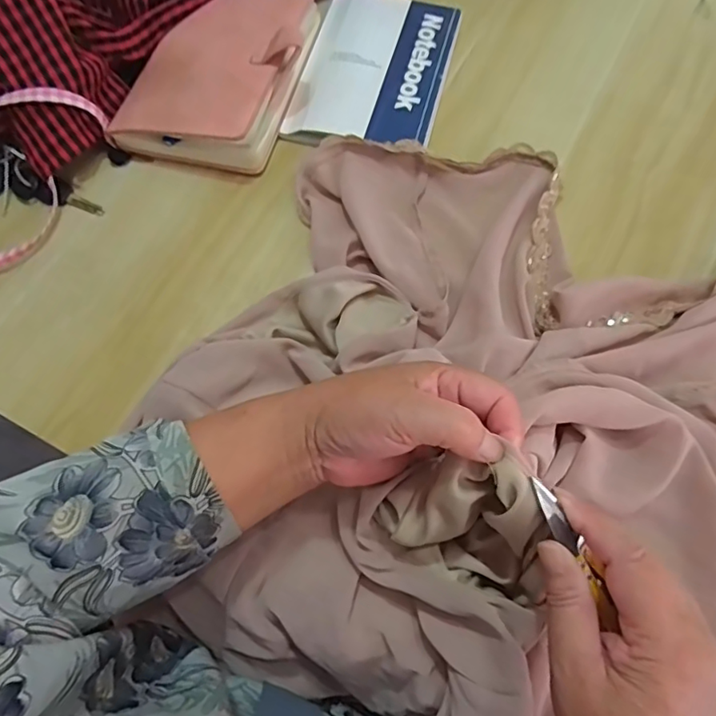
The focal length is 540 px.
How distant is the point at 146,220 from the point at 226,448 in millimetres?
297

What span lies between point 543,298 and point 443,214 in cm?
11.4

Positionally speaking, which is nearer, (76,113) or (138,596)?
(138,596)

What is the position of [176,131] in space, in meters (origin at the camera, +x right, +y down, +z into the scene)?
(-0.159, -0.198, 0.474)

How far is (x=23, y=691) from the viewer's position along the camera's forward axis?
0.221 metres

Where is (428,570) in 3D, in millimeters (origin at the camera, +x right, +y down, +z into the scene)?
(41, 124, 310)

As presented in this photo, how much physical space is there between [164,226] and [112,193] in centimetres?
6.7

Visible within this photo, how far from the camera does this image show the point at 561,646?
0.233 meters

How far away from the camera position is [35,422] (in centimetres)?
40.6

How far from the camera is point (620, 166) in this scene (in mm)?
482

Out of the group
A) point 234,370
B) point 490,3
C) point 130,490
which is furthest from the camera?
point 490,3

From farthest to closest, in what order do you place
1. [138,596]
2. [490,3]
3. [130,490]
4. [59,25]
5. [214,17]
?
[490,3]
[214,17]
[59,25]
[138,596]
[130,490]

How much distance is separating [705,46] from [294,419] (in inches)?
22.59

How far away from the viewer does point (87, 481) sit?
27.2 centimetres

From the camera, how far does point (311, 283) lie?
16.51 inches

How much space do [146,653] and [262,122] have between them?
1.398 ft

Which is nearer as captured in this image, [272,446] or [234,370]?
[272,446]

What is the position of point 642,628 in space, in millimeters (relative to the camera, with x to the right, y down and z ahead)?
(116, 111, 217)

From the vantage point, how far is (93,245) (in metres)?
0.477

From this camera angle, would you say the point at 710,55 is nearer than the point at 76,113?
No

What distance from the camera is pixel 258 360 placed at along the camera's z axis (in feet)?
1.316

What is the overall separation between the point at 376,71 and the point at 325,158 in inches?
4.58

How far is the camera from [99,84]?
1.632 ft
